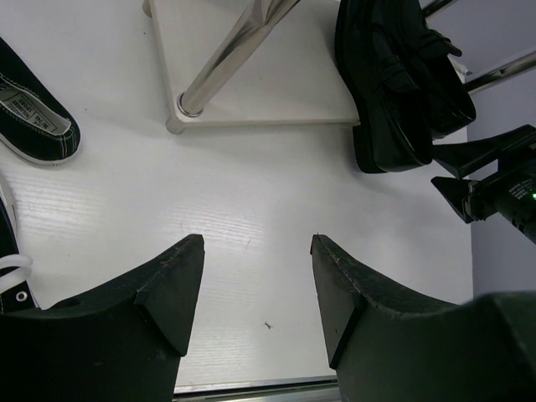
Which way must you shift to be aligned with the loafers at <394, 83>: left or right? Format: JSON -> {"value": "right"}
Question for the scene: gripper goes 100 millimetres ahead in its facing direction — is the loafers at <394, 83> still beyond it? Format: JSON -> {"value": true}
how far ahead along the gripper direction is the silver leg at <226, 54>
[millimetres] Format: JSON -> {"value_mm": 185}
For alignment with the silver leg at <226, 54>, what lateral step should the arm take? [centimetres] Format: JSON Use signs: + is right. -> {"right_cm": -3.0}
